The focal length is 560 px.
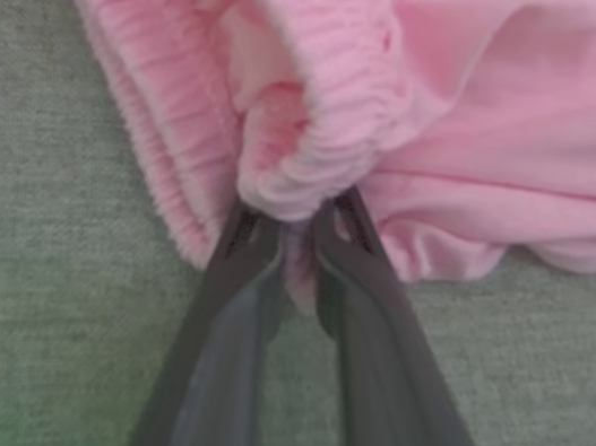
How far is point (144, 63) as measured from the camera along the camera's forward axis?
9.6 cm

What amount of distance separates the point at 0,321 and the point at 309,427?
5.0 centimetres

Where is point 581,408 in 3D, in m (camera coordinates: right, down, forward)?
(0.049, 0.032, 0.103)

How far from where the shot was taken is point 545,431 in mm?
101

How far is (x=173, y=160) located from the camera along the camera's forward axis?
95mm

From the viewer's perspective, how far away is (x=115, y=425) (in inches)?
3.35

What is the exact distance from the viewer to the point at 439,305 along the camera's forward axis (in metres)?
0.103

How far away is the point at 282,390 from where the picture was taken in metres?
0.092

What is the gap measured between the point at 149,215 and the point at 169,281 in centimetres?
1.2

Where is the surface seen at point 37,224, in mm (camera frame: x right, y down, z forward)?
(-42, 0, 88)

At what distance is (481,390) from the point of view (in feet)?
0.326

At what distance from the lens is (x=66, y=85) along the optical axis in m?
0.094

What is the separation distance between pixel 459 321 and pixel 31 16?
0.095 metres

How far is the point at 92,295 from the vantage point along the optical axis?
0.088 m

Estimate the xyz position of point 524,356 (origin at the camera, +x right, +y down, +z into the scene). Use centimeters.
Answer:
(3.9, 2.3, 10.3)
